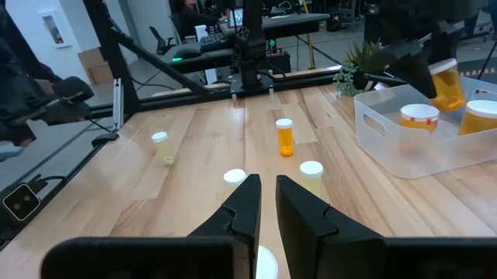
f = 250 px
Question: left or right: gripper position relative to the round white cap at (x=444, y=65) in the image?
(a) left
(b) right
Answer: a

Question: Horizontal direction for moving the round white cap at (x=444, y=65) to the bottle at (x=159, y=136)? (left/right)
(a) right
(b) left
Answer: b

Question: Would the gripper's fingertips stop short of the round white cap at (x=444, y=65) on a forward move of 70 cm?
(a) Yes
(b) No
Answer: b

